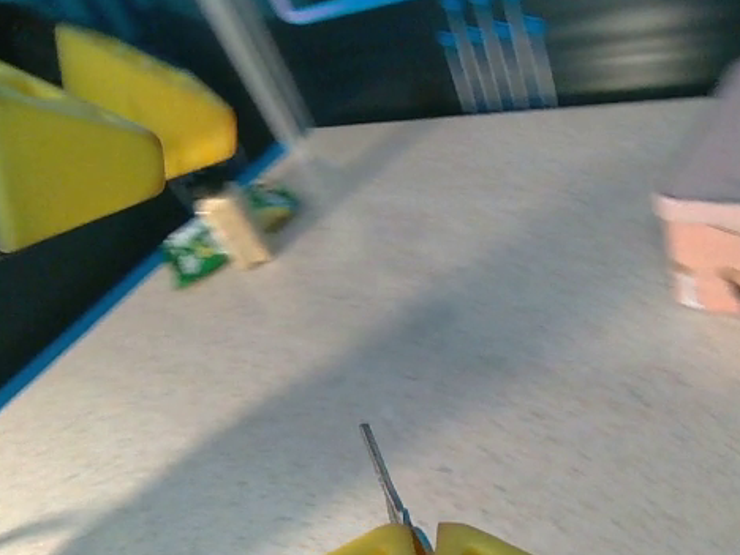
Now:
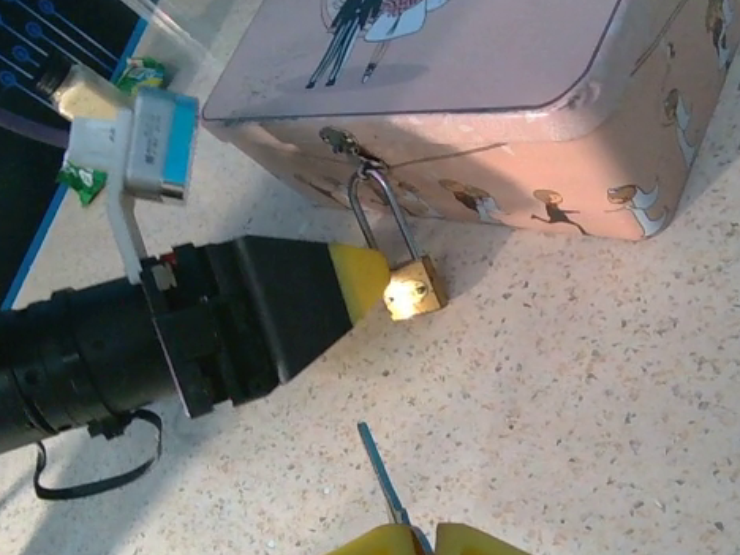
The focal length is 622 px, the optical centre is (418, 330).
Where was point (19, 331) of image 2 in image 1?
moved
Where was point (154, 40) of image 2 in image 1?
[290, 172]
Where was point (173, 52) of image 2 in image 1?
[305, 191]
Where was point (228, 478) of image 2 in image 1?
out of view
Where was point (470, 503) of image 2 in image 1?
out of view
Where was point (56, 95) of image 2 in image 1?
[205, 200]
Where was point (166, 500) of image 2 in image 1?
out of view
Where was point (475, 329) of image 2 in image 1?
out of view
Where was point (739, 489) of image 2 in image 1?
out of view
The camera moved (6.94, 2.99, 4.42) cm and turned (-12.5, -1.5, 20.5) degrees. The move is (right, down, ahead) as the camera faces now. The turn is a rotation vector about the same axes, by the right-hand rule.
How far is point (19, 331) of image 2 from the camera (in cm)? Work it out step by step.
Same point in image 1: it moved, so can't triangulate
Estimated depth ≈ 23.9 cm
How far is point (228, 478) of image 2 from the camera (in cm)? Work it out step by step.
Same point in image 1: out of view, so can't triangulate
Estimated depth ≈ 34.3 cm
